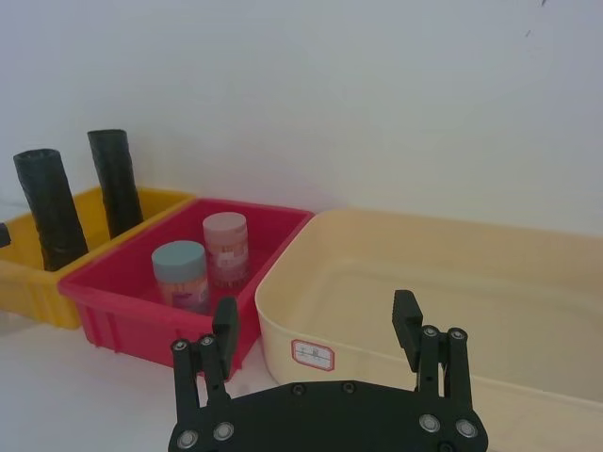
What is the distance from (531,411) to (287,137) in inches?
14.50

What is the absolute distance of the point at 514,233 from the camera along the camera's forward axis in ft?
1.361

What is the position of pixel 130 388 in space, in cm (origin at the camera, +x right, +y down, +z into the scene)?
(-14.8, 13.9, 31.4)

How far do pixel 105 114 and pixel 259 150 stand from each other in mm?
248

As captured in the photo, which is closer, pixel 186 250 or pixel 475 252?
pixel 186 250

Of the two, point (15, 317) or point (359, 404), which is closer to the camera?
point (359, 404)

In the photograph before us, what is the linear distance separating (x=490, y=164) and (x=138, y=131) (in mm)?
469

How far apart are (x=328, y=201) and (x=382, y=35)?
20.1 cm

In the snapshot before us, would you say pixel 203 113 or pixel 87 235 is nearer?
pixel 203 113

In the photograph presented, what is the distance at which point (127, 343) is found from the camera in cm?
33.6

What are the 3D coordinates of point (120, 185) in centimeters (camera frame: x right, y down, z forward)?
(-23.7, -5.2, 47.7)

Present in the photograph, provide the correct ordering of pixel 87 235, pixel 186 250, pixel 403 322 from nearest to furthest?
pixel 403 322, pixel 186 250, pixel 87 235

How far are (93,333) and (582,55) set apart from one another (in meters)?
0.524

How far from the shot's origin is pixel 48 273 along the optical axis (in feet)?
1.131

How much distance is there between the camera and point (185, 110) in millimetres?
497

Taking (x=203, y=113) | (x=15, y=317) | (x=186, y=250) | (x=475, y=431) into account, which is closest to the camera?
(x=475, y=431)

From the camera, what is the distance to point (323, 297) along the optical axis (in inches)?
16.81

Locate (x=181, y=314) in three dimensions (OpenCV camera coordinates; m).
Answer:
(-0.095, 0.069, 0.289)

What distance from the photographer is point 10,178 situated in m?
0.667

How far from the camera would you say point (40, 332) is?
371mm

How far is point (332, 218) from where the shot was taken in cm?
46.3

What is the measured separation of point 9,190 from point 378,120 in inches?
26.93

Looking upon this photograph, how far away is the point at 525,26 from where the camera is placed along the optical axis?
1.127ft
